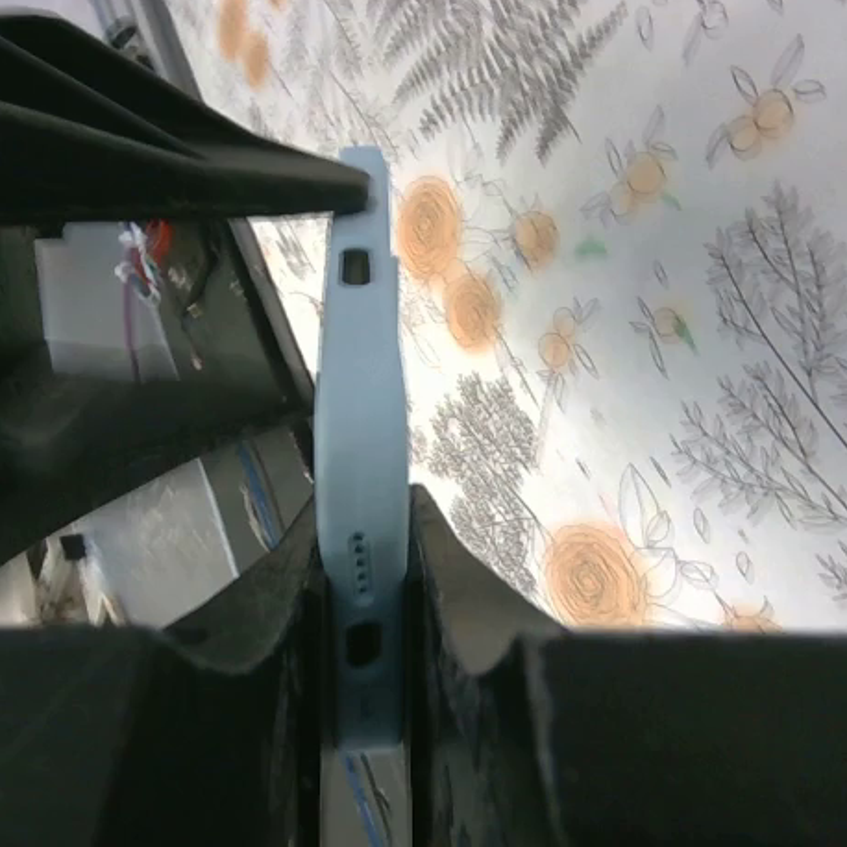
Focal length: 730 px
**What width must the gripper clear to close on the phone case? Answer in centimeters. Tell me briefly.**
Roughly 1.3 cm.

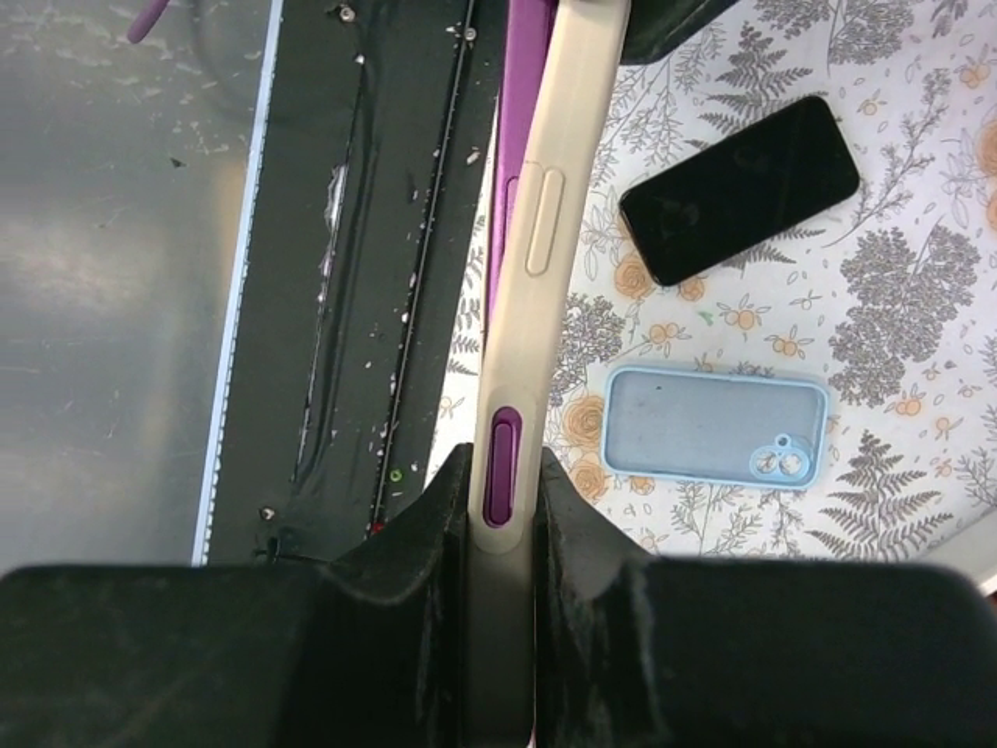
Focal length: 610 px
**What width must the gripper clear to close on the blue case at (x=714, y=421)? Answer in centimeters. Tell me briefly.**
Roughly 7.6 cm.

